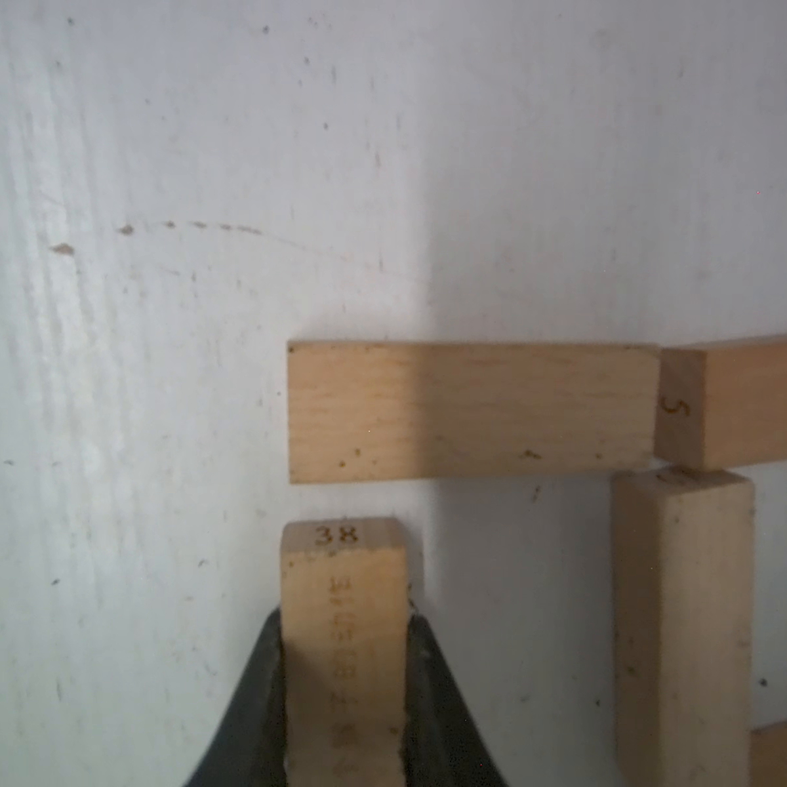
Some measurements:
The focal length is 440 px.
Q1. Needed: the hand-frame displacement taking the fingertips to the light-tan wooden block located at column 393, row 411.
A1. Right 0.9 cm, up 4.8 cm, forward 1.0 cm

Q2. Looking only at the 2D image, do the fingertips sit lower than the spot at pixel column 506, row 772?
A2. No

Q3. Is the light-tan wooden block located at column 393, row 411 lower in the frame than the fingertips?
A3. No

